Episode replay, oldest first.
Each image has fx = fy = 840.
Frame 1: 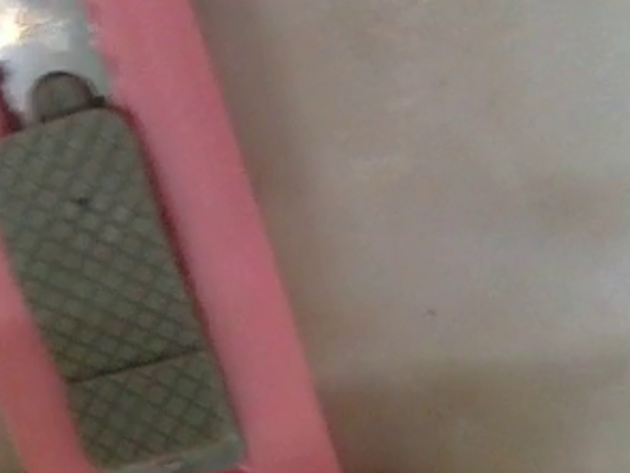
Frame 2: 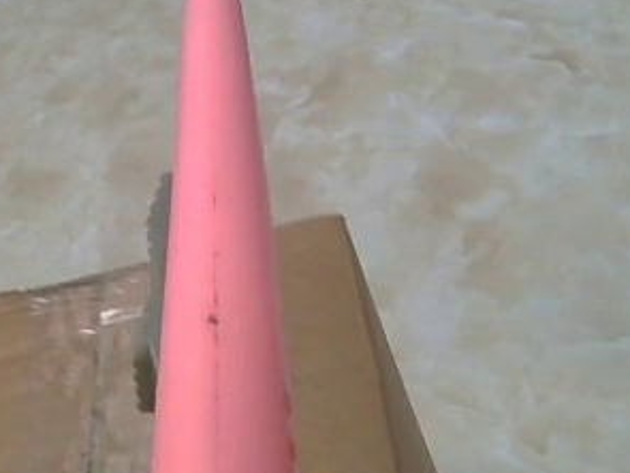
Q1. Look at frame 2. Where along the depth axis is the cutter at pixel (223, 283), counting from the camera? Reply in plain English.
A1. The cutter at pixel (223, 283) is at a depth of 89 mm.

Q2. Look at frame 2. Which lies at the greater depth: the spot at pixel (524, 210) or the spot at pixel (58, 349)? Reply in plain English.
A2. Comparing the spot at pixel (58, 349) and the spot at pixel (524, 210), the more distant object is the spot at pixel (524, 210).

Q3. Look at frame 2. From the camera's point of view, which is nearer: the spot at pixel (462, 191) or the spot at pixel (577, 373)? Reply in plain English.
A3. Of the spot at pixel (462, 191) and the spot at pixel (577, 373), the lower depth value goes to the spot at pixel (577, 373).

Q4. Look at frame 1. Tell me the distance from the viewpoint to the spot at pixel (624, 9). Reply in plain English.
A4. The depth of the spot at pixel (624, 9) is 80 mm.

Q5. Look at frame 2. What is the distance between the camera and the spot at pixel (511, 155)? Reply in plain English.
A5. The scene depth at the spot at pixel (511, 155) is 434 mm.

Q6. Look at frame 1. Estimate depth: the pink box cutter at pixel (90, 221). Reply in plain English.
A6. The distance from the camera to the pink box cutter at pixel (90, 221) is 68 mm.

